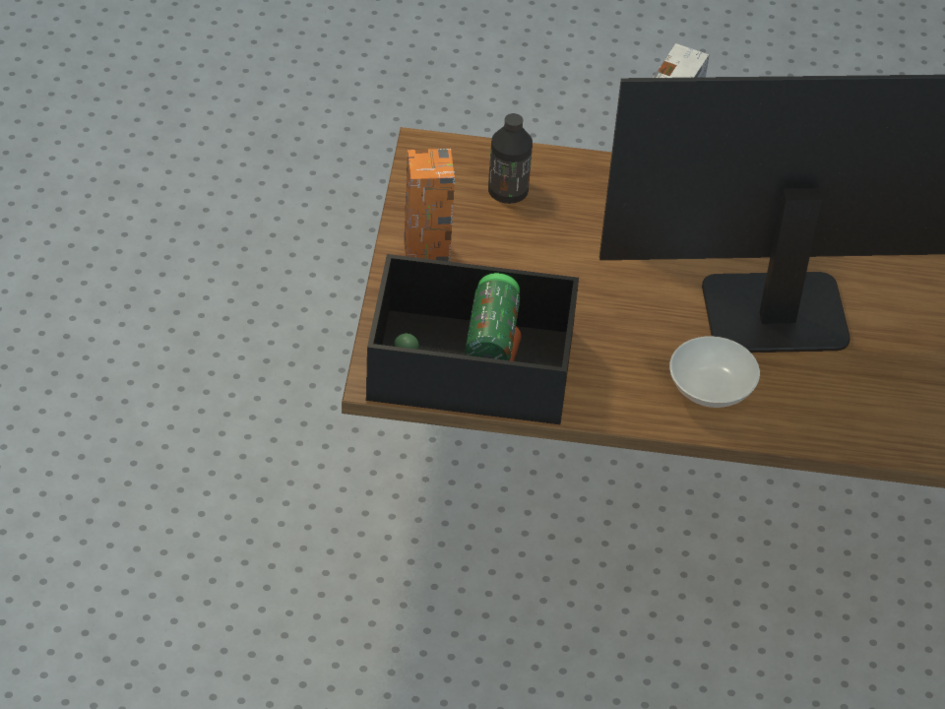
**Question:** Identify the one closer to the camera: the box at pixel column 429, row 204 or pixel column 679, row 461. Answer in JSON.
**Answer:** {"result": "box at pixel column 429, row 204"}

**Question:** What's the depth of the bowl at pixel column 714, row 371 in this frame, in feet? Answer in JSON.
**Answer:** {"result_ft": 12}

**Question:** How far would I have to move to get from the bowl at pixel column 714, row 371 to the monitor at pixel column 777, row 189 in a straight line, in feet? Answer in JSON.
**Answer:** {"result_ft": 1}

